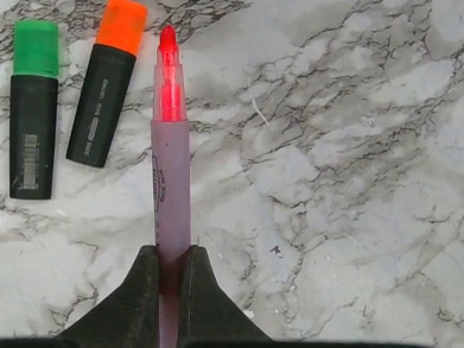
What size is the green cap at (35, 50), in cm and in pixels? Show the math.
Actual size ≈ 3.3 cm
Edge pixels: (35, 20), (35, 75)
Size in the image = 75 − 20 = 55 px
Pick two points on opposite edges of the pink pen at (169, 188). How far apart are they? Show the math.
Actual size ≈ 1.0 cm
Edge pixels: (153, 189), (188, 188)
Size in the image = √((188 − 153)² + (189 − 188)²) = 35 px
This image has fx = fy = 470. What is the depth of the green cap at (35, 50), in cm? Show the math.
Distance = focal length × actual size / size in the image = 470 × 3.3 / 55 = 28.2 cm
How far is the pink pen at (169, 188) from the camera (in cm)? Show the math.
Distance = focal length × actual size / size in the image = 470 × 1.0 / 35 = 13.4 cm
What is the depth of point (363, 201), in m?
0.329
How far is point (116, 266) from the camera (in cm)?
29.4
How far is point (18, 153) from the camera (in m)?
0.274
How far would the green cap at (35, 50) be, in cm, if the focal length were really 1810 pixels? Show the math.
Distance = focal length × actual size / size in the image = 1810 × 3.3 / 55 = 108.6 cm
